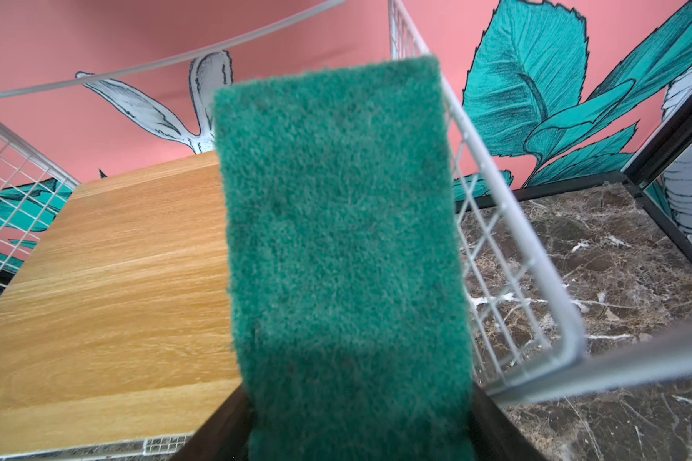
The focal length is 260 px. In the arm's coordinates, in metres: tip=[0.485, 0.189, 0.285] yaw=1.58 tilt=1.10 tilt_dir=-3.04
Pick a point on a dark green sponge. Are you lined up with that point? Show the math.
Dark green sponge: pixel (340, 239)
Where the gripper would land if it went straight down: (359, 392)
Gap right in the picture ≈ 0.007 m, ignoring height (the point only appears left of the landing spot because of the viewpoint)
Gap up in the picture ≈ 0.026 m
Picture right, in the arm's axes = (cos(yaw), sin(yaw)) = (cos(1.58), sin(1.58)) = (-0.009, 1.000)
Picture up, in the arm's axes = (-sin(yaw), cos(yaw)) = (-1.000, -0.009)
Move = gap right · picture right + gap up · picture up = 0.007 · (-0.009, 1.000) + 0.026 · (-1.000, -0.009) = (-0.026, 0.007) m
Goal = tip + move = (0.485, 0.189) + (-0.026, 0.007) = (0.459, 0.196) m
Distance to move = √((-0.026)² + 0.007²) = 0.027 m
Lined up (within 0.02 m)? 0.027 ≥ 0.02, so no
